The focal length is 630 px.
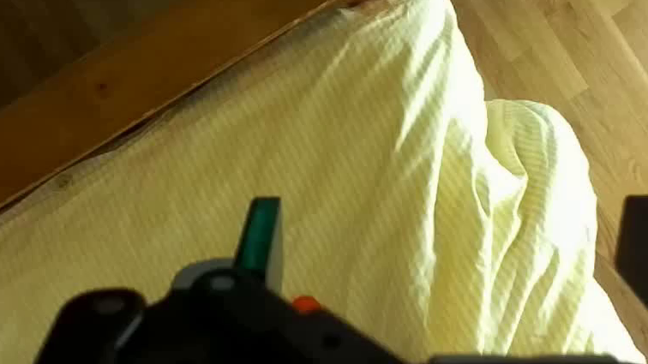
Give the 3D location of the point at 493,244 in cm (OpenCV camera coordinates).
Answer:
(15.2, 5.6, 56.4)

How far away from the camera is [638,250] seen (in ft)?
0.494

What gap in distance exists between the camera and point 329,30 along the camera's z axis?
574 millimetres

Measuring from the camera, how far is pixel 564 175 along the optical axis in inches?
25.07

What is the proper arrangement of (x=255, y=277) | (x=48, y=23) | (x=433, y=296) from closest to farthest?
(x=255, y=277) < (x=433, y=296) < (x=48, y=23)

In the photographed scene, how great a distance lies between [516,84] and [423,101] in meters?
0.849

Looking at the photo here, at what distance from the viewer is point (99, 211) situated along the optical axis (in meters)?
0.610

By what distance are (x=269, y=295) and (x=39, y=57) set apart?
5.327 feet

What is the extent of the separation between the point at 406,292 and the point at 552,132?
0.849 ft

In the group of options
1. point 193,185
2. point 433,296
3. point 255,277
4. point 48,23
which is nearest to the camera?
point 255,277

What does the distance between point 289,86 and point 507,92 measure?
0.880 meters

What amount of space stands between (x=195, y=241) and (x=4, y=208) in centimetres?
20.0

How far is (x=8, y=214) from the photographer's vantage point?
0.634m

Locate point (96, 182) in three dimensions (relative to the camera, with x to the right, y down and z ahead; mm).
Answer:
(-219, -1, 612)

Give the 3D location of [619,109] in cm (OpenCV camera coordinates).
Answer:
(62.6, -15.5, 131.4)

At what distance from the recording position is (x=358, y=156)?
1.842 feet

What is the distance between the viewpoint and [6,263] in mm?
628

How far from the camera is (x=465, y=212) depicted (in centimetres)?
55.3

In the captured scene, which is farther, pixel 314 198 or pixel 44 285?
pixel 44 285

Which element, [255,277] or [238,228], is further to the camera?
[238,228]

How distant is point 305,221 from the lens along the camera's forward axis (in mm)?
581

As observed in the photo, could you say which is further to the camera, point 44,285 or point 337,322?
point 44,285

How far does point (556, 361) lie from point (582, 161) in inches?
25.20
